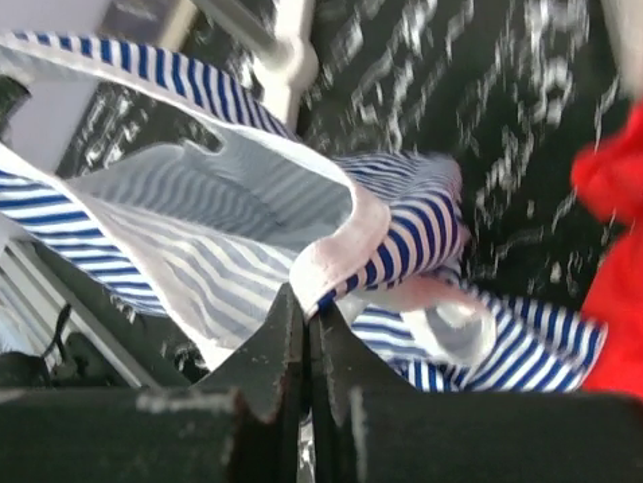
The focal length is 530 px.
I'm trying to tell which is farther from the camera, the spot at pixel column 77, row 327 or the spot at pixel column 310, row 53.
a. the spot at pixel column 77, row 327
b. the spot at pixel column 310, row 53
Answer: a
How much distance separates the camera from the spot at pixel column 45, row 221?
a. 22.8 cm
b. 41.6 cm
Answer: a
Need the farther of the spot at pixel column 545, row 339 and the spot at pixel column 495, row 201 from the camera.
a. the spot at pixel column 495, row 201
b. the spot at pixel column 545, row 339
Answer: a
